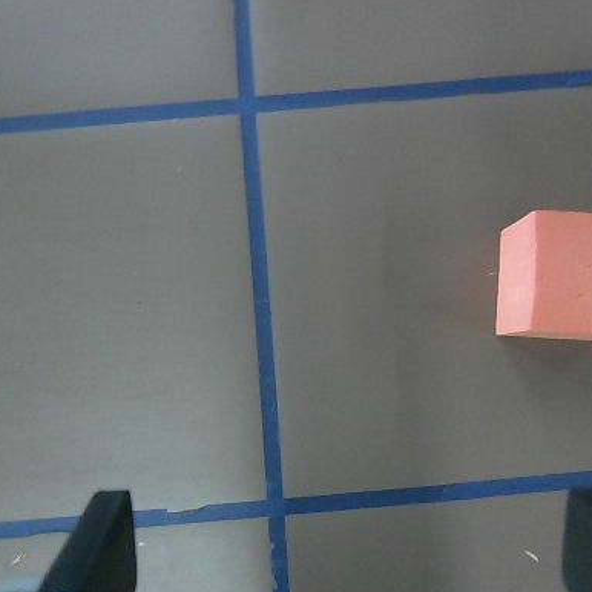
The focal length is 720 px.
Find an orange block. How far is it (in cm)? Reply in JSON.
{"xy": [571, 267], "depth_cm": 37.5}
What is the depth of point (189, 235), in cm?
43.7
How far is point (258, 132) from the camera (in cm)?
43.9
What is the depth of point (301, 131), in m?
0.439
